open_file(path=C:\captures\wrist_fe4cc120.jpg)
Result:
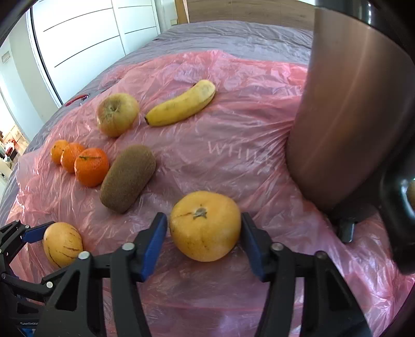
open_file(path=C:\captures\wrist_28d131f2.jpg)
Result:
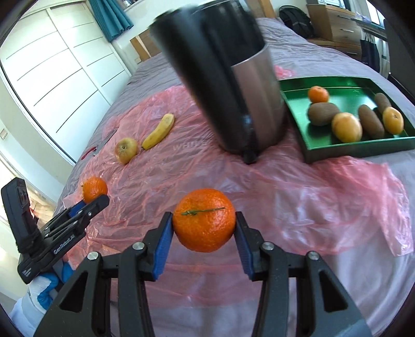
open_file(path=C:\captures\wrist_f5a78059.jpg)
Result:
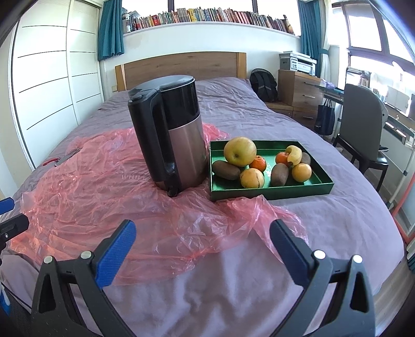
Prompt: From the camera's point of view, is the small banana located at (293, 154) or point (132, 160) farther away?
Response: point (132, 160)

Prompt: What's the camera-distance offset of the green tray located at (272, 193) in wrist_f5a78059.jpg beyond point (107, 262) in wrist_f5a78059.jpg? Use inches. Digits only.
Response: 9.1

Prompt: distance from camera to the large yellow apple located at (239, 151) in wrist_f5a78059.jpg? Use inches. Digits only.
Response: 13.3

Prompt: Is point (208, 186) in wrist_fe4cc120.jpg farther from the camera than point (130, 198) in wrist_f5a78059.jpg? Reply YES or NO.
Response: NO

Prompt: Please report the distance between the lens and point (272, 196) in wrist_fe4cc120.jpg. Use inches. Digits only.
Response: 4.9

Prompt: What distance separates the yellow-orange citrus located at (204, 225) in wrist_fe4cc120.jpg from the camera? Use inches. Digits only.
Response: 3.6

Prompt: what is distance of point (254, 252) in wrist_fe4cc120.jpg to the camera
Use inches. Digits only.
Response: 3.0

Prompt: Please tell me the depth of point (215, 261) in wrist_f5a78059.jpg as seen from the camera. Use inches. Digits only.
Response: 8.0

